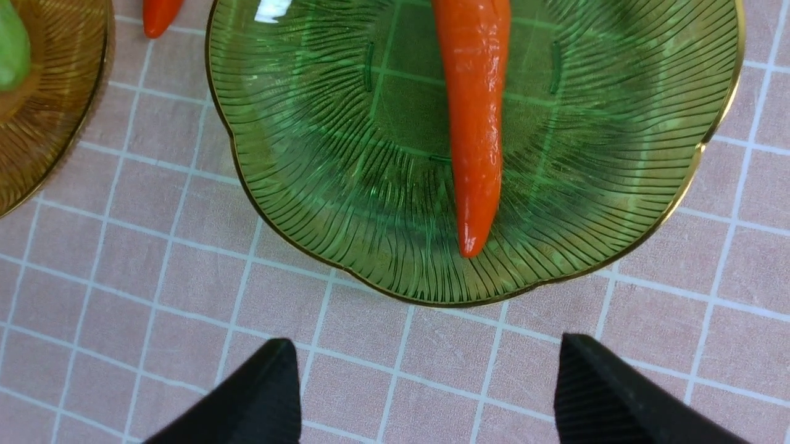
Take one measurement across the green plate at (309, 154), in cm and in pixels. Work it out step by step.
Actual span ~ 22.2 cm
Edge pixels: (232, 153), (701, 153)
Span in pixels = 701 - 232 = 469 px
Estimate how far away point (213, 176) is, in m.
0.325
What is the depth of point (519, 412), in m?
0.291
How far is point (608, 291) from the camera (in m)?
0.284
